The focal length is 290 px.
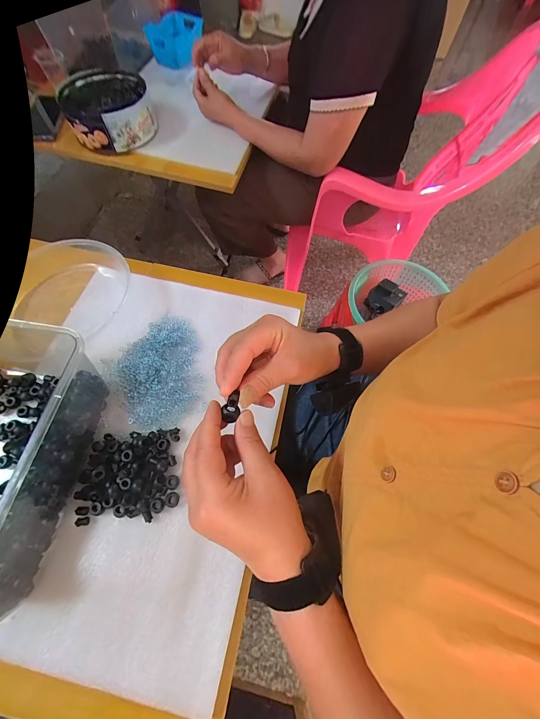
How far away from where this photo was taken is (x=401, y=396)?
0.238m

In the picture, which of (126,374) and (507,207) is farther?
(507,207)

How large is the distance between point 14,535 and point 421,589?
414mm

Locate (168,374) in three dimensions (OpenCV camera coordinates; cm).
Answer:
(-15.2, 2.2, 43.6)

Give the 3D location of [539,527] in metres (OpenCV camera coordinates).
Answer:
(0.135, 0.084, 0.146)

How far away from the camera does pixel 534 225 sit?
1252 millimetres

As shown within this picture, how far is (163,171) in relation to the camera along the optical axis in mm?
638

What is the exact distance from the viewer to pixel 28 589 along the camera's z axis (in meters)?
0.316

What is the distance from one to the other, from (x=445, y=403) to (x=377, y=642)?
0.159 meters

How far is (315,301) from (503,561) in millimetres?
999

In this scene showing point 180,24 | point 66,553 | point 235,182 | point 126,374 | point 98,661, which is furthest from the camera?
point 180,24

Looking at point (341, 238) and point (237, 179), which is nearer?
point (237, 179)

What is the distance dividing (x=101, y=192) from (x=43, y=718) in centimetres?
139.7

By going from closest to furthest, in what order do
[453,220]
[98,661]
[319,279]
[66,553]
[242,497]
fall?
[242,497], [98,661], [66,553], [319,279], [453,220]

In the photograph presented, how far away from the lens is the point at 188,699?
30.1 centimetres

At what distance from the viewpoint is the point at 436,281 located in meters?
0.704

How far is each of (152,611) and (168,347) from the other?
12.95 inches

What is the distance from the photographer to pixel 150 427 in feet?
1.341

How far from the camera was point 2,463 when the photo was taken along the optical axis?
1.230 ft

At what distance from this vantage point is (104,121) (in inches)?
22.74

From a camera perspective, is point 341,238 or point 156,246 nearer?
point 341,238

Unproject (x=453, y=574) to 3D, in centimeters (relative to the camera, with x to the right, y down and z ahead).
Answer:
(9.7, 11.4, 15.4)

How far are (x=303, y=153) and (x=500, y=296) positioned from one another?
0.657 meters
